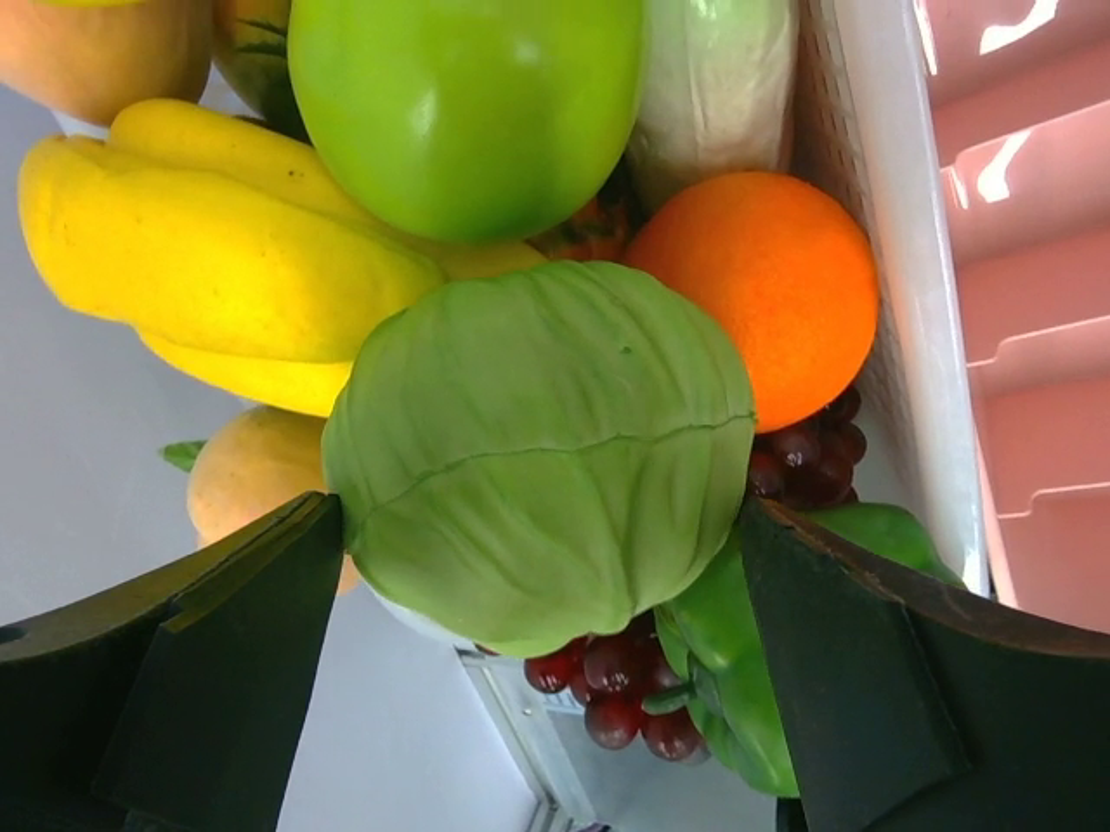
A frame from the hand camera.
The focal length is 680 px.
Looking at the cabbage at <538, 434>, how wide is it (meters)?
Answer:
0.087 m
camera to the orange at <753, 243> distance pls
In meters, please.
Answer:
0.173 m
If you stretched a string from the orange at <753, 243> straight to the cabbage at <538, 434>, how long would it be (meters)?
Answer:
0.086 m
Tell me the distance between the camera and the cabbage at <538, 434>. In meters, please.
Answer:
0.124 m
